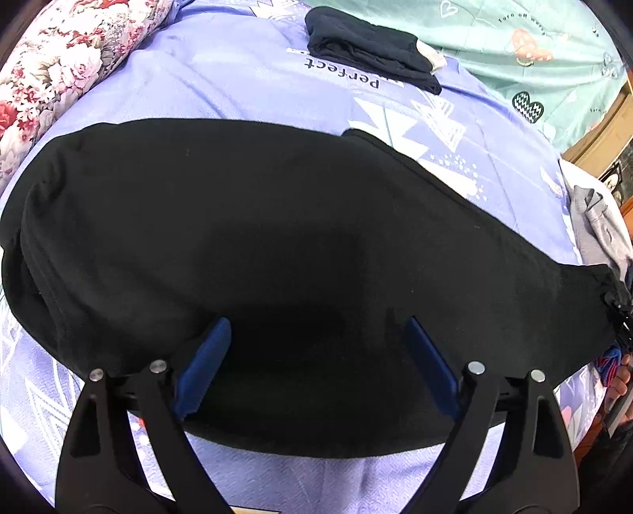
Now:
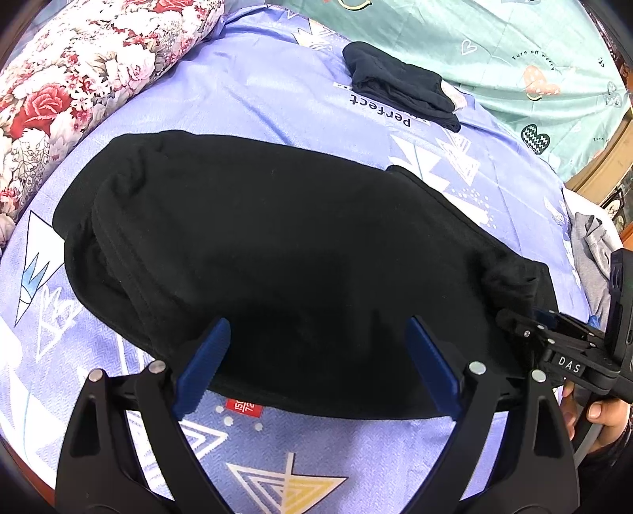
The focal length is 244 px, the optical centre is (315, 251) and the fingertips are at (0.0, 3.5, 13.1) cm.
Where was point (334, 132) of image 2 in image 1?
[282, 99]
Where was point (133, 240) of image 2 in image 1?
[48, 249]
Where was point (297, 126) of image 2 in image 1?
[238, 98]
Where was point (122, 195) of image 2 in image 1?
[42, 203]
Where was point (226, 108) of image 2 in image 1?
[164, 90]
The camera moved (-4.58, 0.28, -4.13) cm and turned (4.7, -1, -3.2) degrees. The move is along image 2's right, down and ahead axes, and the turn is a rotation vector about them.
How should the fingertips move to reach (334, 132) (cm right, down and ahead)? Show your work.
Match in image 1: (282, 99)
Lens distortion: too large to triangulate
Depth by eye ≈ 27.3 cm
Right of the camera ≈ 2.3 cm
Down from the camera ≈ -14.6 cm
Offset = (right, down, depth) − fingertips = (2.3, -14.6, 27.3) − (0.0, 3.5, 13.1) = (2.3, -18.1, 14.2) cm
Would closing now pinch that exact spot? no
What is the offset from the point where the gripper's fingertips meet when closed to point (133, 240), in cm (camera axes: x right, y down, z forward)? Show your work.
Match in image 1: (48, 249)
Lens distortion: too large to triangulate
Depth by eye ≈ 12.2 cm
Right of the camera ≈ -11.5 cm
Down from the camera ≈ -0.7 cm
Offset = (right, down, depth) − fingertips = (-11.5, -0.7, 12.2) − (0.0, 3.5, 13.1) = (-11.5, -4.2, -0.9) cm
Would closing now pinch that exact spot? no
